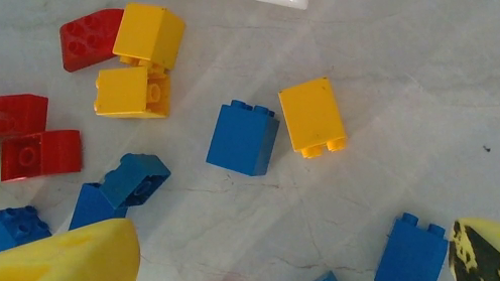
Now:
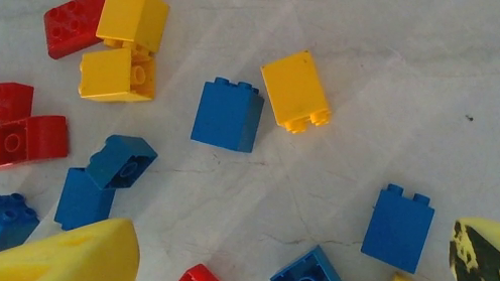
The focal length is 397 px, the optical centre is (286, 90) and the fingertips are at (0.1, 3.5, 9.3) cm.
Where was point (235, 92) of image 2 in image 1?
[251, 116]
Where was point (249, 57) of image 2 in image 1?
[265, 78]
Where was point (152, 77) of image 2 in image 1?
[167, 94]
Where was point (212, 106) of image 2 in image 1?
[228, 129]
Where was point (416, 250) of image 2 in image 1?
out of view
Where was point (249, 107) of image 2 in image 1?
[265, 132]
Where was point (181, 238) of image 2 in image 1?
[194, 257]
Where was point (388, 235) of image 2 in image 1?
[402, 264]
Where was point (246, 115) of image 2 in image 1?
[262, 140]
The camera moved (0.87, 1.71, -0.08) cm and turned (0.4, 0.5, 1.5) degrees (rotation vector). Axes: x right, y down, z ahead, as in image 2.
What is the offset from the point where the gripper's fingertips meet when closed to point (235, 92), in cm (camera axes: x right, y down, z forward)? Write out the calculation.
Same point in image 1: (251, 116)
Lens distortion: small
Corrected for the turn = (251, 116) rotated by (-0.4, -0.5, -1.5) degrees = (248, 120)
Disparity in y = 120 − 92 = 28 px
Pixels from centre = 120 − 90 = 30 px
Depth = (focal length × move down − pixels from centre × move ahead) / disparity = (397 × 1.71 − 30 × (-0.08)) / 28 = (678.87 − (-2.4)) / 28 = 681.27 / 28 = 24.3 cm
Right of the camera = (x − centre x) × depth / focal length = (235 − 286) × 24.3 / 397 = -3.1 cm
Down from the camera = (y − centre y) × depth / focal length = (92 − 90) × 24.3 / 397 = 0.1 cm
From the fingertips = (right, down, depth) − fingertips = (-3.1, 0.1, 24.3) − (0.1, 3.5, 9.3) = (-3.2, -3.4, 15.0) cm
Would closing now pinch that exact spot? no
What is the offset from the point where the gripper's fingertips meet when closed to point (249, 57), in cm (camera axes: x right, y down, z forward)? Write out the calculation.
Same point in image 1: (265, 78)
Lens distortion: small
Corrected for the turn = (265, 78) rotated by (-0.4, -0.5, -1.5) degrees = (261, 81)
Disparity in y = 81 − 57 = 24 px
Pixels from centre = 81 − 90 = -9 px
Depth = (focal length × move down − pixels from centre × move ahead) / disparity = (397 × 1.71 − (-9) × (-0.08)) / 24 = (678.87 − 0.72) / 24 = 678.15 / 24 = 28.3 cm
Right of the camera = (x − centre x) × depth / focal length = (249 − 286) × 28.3 / 397 = -2.6 cm
Down from the camera = (y − centre y) × depth / focal length = (57 − 90) × 28.3 / 397 = -2.4 cm
From the fingertips = (right, down, depth) − fingertips = (-2.6, -2.4, 28.3) − (0.1, 3.5, 9.3) = (-2.7, -5.9, 19.0) cm
Would closing now pinch that exact spot? no
